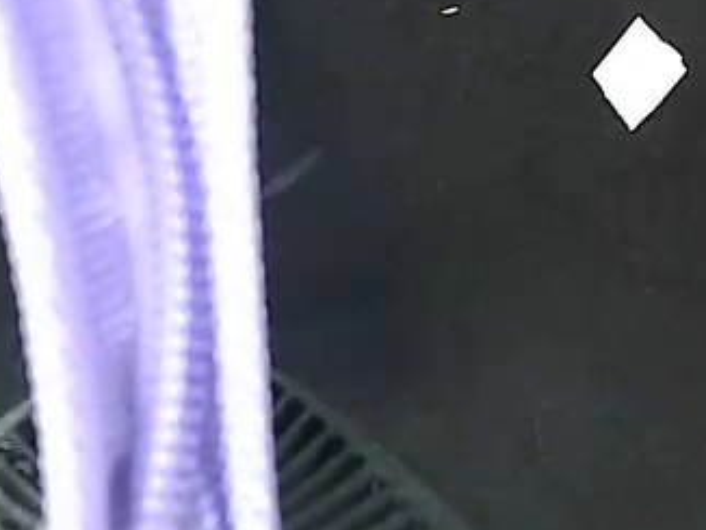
the small white scrap near (637,74) real width (centimetres): 2
